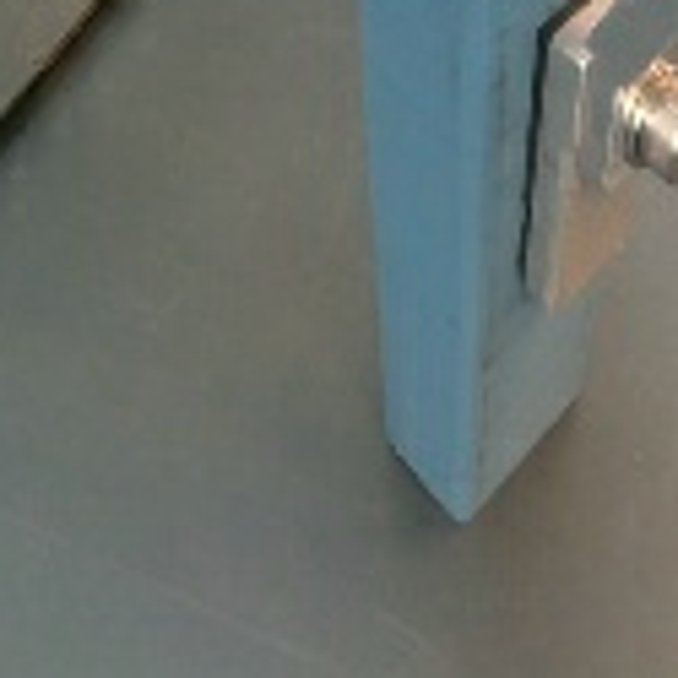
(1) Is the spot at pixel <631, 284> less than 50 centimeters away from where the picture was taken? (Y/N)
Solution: Y
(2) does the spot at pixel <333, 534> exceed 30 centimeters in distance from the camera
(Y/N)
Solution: N
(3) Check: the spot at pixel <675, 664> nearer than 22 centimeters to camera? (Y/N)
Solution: Y
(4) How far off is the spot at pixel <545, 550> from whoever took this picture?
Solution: ~17.3 centimeters
